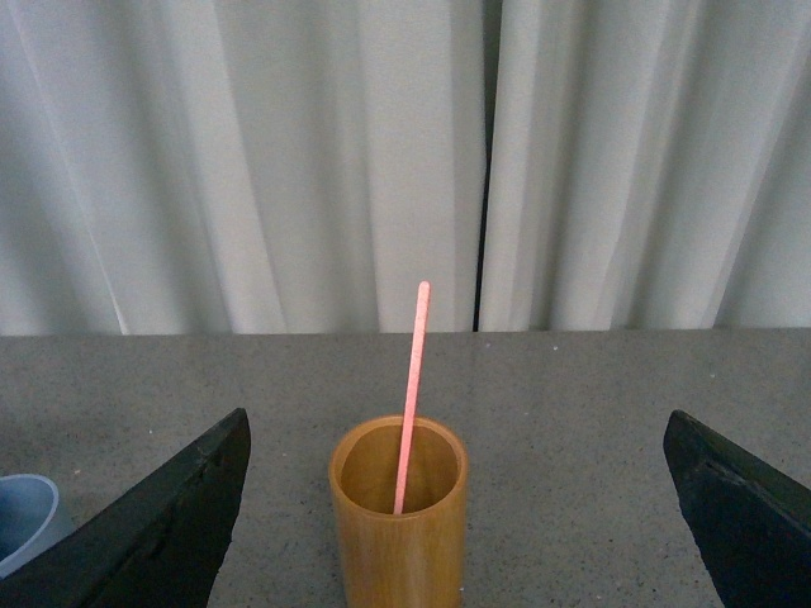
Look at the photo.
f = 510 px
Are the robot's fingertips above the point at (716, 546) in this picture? yes
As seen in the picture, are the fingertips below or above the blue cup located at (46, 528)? above
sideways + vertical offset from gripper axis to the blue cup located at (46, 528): 21.9 cm left, then 18.7 cm down
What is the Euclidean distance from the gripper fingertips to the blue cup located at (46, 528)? 30.9 cm
